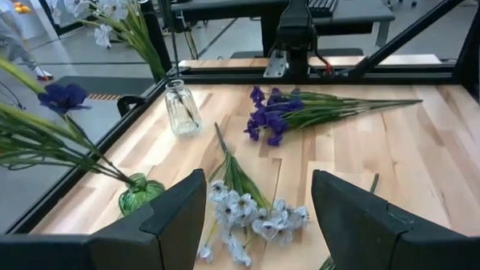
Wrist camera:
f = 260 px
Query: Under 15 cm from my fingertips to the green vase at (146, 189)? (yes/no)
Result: No
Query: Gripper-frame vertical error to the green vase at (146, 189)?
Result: 13.4 cm down
